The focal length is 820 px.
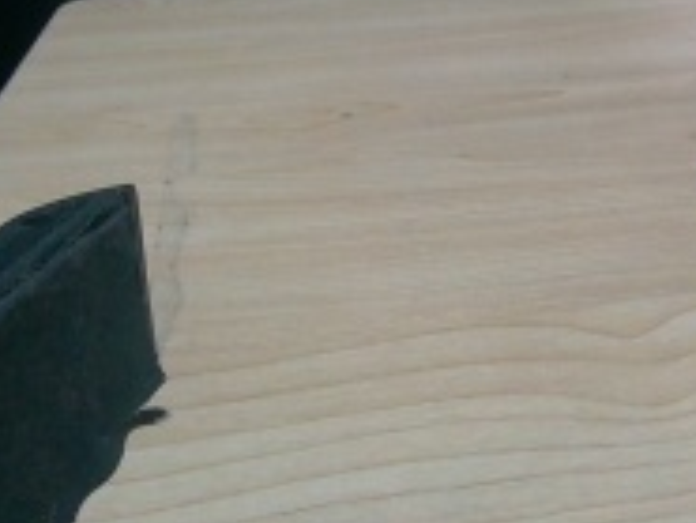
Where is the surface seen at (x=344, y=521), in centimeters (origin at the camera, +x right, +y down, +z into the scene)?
(0.0, 5.1, 16.7)

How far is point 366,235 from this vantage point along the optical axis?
25.5cm

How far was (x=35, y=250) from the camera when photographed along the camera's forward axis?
0.079 meters

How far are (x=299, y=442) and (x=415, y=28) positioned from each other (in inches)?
11.38

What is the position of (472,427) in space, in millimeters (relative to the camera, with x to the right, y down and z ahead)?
(28, 37, 185)

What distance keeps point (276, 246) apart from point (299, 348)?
0.160ft

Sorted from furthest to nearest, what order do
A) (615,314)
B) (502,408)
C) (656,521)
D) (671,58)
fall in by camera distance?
(671,58) → (615,314) → (502,408) → (656,521)

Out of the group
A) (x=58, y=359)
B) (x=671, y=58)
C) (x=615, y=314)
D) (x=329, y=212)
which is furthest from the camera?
(x=671, y=58)

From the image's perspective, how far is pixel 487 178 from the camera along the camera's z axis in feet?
0.922

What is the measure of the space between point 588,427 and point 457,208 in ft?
0.332

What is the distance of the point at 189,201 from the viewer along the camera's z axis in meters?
0.280

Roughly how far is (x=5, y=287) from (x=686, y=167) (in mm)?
257

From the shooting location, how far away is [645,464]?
17.1 centimetres

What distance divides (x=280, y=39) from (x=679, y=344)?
27.8cm

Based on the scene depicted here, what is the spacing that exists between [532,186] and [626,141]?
0.054 metres

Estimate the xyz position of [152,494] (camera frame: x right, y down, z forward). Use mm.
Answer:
(-39, 47, 178)

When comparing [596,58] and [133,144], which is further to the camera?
[596,58]

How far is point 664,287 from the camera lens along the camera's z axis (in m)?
0.222

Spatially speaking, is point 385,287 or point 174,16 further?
point 174,16

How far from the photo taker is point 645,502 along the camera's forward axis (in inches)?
6.40

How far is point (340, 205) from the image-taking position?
10.73 inches

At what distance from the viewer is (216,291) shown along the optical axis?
23.5 cm

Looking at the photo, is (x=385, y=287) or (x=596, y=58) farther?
(x=596, y=58)
